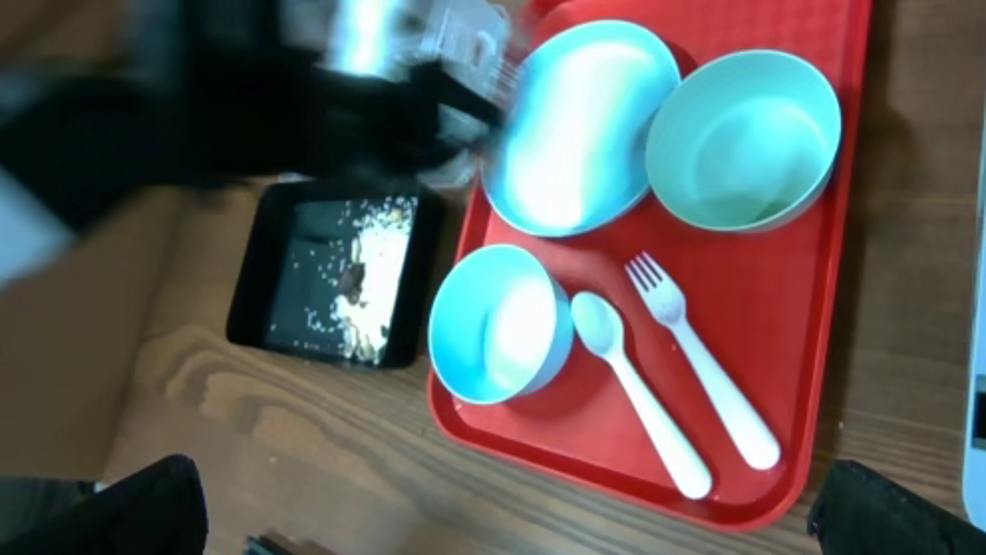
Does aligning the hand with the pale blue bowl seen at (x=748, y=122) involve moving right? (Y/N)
Y
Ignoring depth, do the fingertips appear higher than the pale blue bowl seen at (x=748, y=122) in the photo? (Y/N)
N
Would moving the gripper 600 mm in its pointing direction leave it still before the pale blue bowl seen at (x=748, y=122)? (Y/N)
N
